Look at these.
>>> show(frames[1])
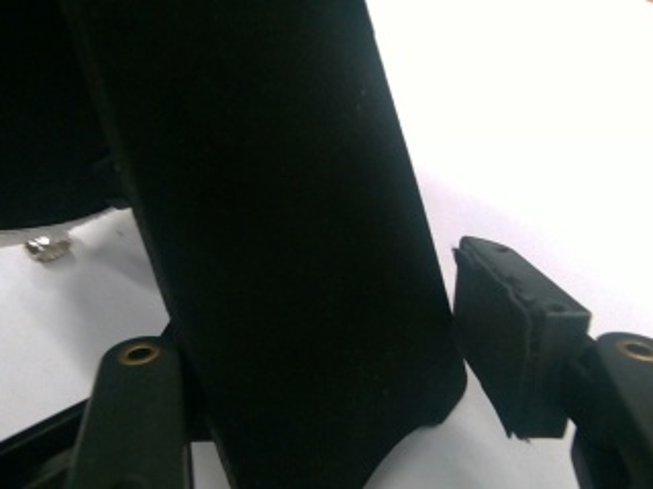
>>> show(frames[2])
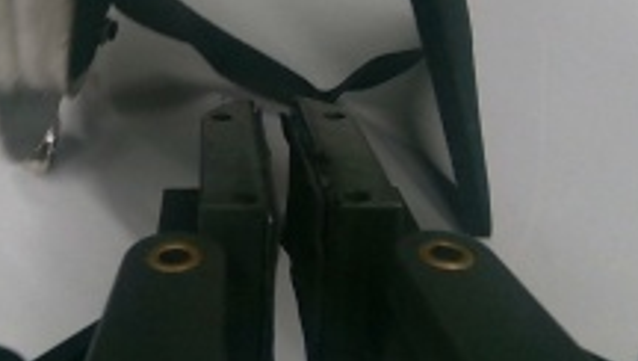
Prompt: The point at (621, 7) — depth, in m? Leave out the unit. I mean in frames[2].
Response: 0.187

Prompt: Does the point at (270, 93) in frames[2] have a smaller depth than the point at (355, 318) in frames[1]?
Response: No

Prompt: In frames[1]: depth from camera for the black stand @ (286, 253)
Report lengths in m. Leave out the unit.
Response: 0.077

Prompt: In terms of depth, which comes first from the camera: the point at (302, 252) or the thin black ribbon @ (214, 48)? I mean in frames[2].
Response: point at (302, 252)

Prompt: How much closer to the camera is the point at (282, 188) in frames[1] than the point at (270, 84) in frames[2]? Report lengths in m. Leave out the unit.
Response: 0.080

